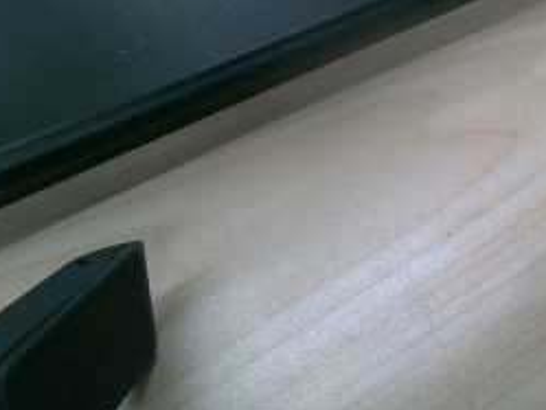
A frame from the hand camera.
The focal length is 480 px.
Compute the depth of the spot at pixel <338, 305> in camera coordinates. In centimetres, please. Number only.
14.2
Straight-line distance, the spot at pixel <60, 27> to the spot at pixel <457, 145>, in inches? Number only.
6.1
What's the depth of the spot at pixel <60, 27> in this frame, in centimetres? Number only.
19.4
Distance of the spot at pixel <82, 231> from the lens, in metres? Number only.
0.165
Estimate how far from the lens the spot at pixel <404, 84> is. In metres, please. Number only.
0.182
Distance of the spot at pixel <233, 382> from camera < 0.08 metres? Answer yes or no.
no
